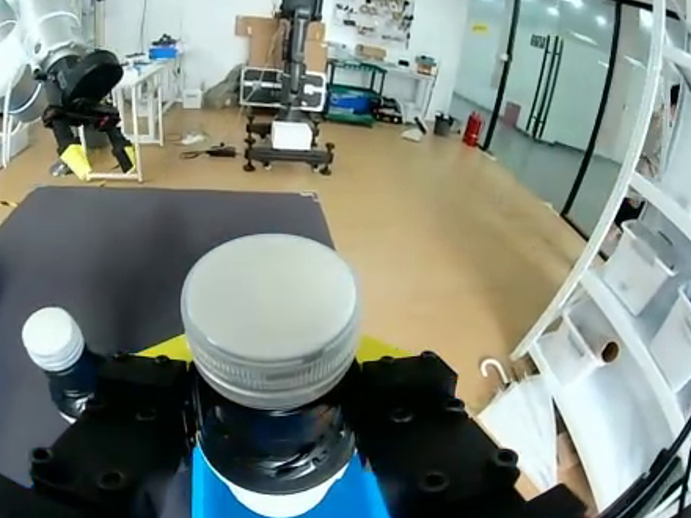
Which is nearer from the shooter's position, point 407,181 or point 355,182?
point 355,182

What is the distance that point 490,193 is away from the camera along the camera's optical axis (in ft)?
9.472

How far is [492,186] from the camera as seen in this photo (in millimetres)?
3030

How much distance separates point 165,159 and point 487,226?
2.586 meters

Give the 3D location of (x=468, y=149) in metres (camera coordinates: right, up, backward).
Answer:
(1.556, 1.273, -3.741)

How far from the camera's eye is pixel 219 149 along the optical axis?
8.169ft

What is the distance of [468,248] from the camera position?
212.1 cm

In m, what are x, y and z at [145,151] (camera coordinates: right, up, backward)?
(-1.680, 0.885, -2.334)

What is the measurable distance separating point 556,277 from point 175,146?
127.39 inches

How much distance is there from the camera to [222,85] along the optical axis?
334.2cm

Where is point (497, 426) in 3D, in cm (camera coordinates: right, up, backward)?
(64.2, -69.7, -114.2)

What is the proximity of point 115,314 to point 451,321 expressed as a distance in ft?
4.965

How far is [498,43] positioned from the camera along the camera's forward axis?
127.94 inches

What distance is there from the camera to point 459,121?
13.805ft

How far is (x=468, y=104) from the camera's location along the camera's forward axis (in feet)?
13.346

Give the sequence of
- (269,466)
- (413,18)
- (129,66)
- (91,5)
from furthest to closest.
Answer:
(413,18), (91,5), (129,66), (269,466)

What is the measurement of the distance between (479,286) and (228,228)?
163.4 centimetres

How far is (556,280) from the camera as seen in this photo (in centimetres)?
202.3

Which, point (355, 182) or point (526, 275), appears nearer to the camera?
point (526, 275)

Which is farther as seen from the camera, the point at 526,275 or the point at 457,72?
the point at 457,72

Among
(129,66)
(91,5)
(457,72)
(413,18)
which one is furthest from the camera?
(457,72)

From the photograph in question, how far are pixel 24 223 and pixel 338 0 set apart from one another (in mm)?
4189

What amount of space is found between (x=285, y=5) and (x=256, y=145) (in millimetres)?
1119
